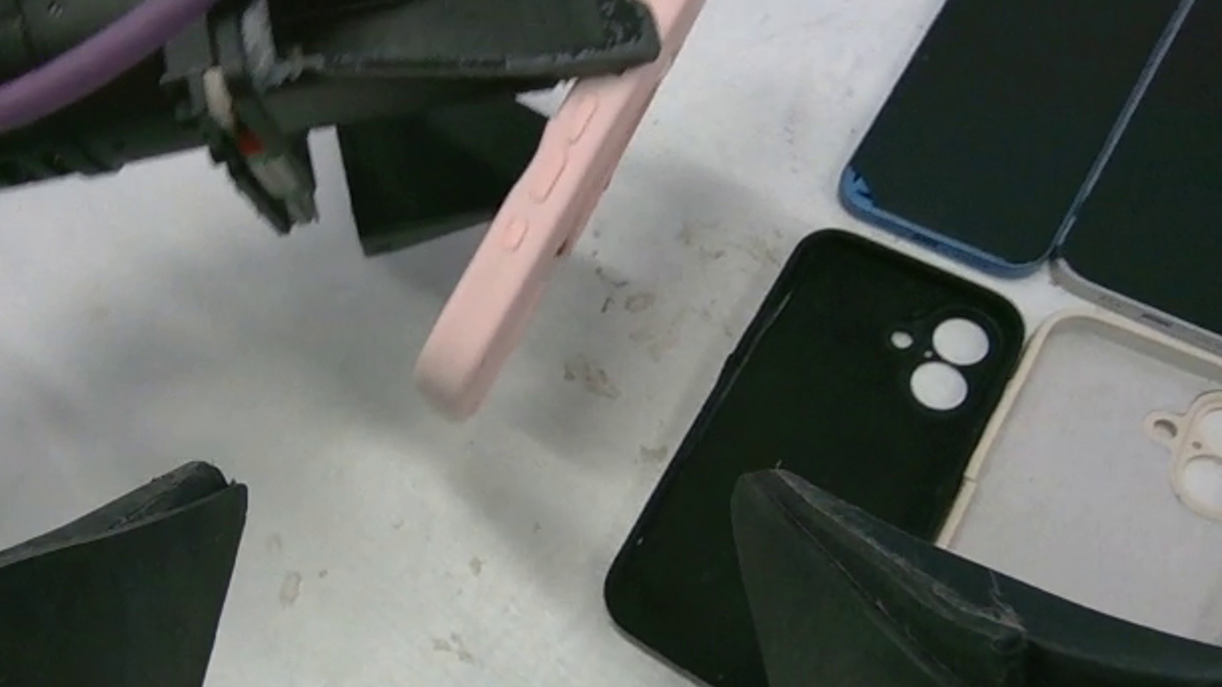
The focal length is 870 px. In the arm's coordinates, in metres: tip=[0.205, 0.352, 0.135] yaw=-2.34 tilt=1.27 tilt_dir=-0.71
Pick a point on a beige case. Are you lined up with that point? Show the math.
Beige case: pixel (1139, 478)
Where the gripper would land, going straight down: (569, 596)
Offset right in the picture ≈ 0.169 m
Offset up in the picture ≈ 0.028 m
Picture right, in the arm's axes = (cos(yaw), sin(yaw)) = (cos(-2.34), sin(-2.34)) = (-0.696, -0.718)
Picture up, in the arm's axes = (-sin(yaw), cos(yaw)) = (0.718, -0.696)
Move = offset right × picture right + offset up × picture up = 0.169 × (-0.696, -0.718) + 0.028 × (0.718, -0.696) = (-0.098, -0.141) m
Target = tip + move = (0.205, 0.352) + (-0.098, -0.141) = (0.107, 0.211) m
Distance to move = √((-0.098)² + (-0.141)²) = 0.172 m
Lined up (within 0.02 m)? 0.172 ≥ 0.02, so no
